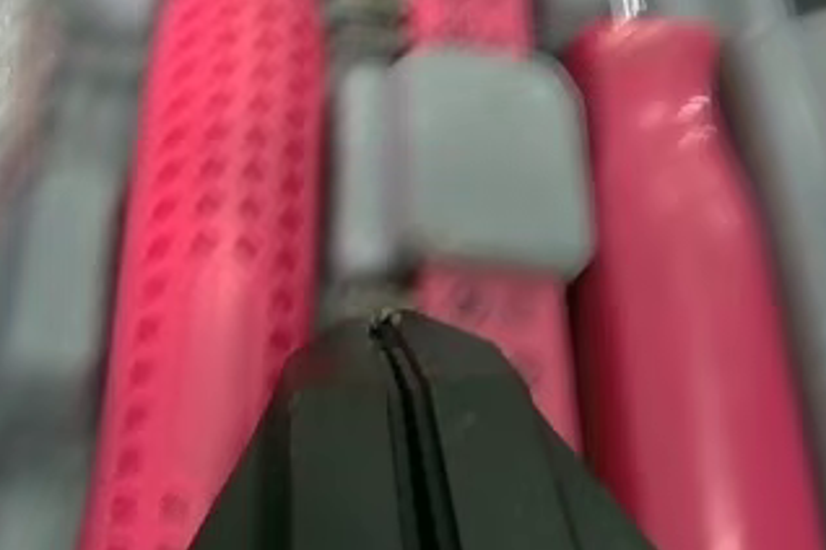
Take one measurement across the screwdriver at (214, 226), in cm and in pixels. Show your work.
Actual span: about 1.9 cm
Edges: (128, 211), (314, 244)
Apparent span = sqrt((314 - 128)^2 + (244 - 211)^2) = 189 px
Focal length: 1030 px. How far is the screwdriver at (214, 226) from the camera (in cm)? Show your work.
Depth = focal length * actual span / apparent span = 1030 * 1.9 / 189 = 10.4 cm
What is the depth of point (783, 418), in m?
0.101
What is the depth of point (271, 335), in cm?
9.7
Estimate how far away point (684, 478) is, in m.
0.097
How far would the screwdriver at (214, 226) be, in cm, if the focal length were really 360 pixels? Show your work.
Depth = focal length * actual span / apparent span = 360 * 1.9 / 189 = 3.6 cm
